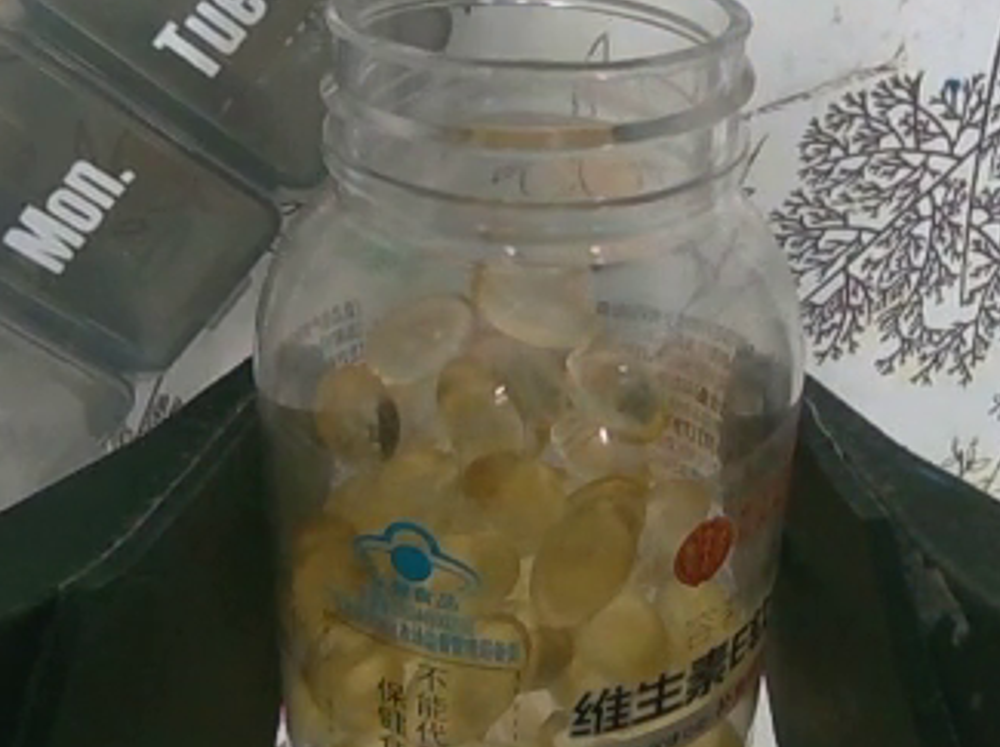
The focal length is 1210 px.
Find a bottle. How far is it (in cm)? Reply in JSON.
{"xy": [533, 336], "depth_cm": 9.5}
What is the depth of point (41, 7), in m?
0.12
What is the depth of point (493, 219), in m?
0.10
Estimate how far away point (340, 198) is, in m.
0.10
